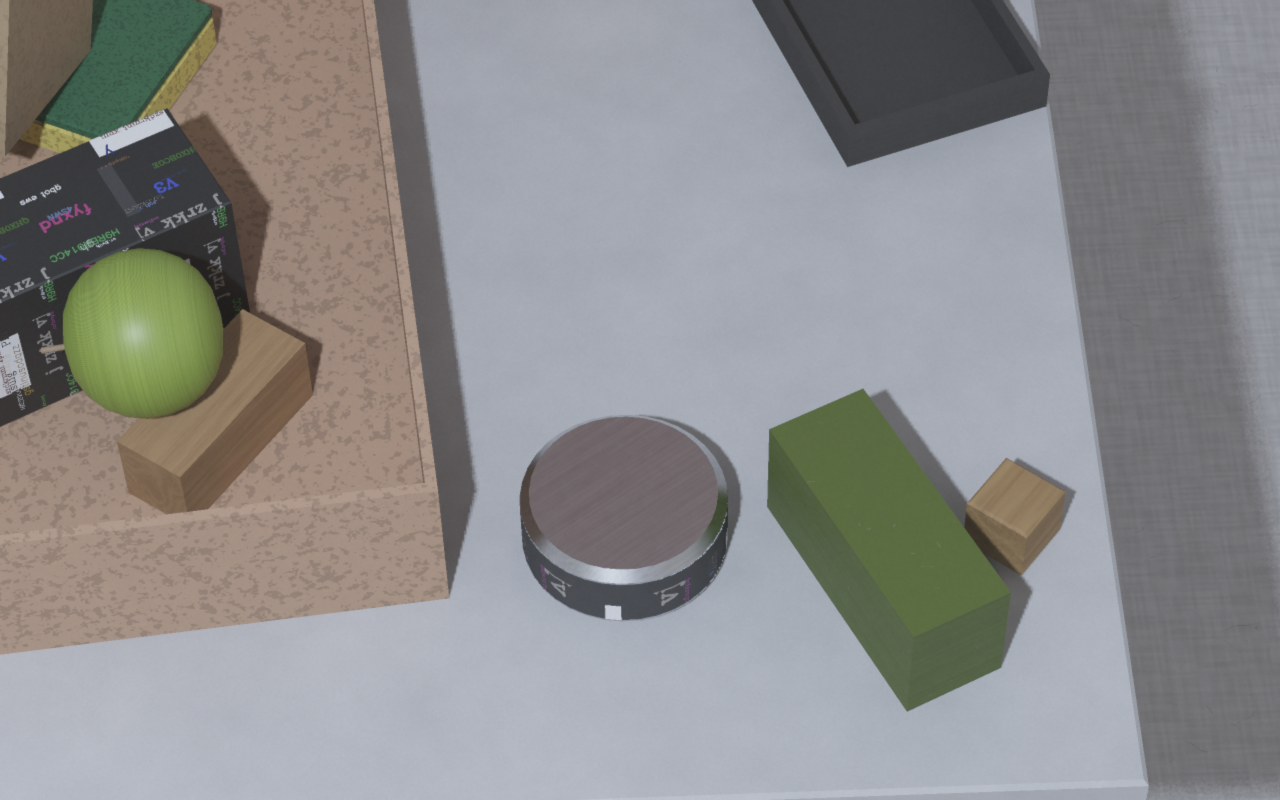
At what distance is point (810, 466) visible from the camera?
1.348 m

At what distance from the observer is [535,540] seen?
53.35 inches

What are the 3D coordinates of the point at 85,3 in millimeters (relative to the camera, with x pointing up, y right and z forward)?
(178, -248, 1504)

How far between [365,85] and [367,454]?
213mm

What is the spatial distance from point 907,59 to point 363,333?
292 mm

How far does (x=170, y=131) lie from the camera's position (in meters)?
1.430

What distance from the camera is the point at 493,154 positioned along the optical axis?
1.525m

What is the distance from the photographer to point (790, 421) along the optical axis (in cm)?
136.2

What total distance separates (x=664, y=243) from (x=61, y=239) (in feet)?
0.884

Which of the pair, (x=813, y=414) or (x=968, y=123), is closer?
(x=813, y=414)

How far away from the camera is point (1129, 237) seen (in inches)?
95.24

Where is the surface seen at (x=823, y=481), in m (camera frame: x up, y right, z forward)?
(-0.033, 0.073, 1.344)

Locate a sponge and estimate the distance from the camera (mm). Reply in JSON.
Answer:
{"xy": [126, 69], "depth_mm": 1523}

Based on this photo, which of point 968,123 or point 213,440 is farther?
point 968,123

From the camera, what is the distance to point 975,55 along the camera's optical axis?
1.555m

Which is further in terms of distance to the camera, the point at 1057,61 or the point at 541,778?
the point at 1057,61

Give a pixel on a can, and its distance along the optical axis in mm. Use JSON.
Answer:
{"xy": [624, 517], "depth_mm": 1358}

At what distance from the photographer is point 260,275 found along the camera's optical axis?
4.855ft

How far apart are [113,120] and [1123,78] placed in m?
1.180
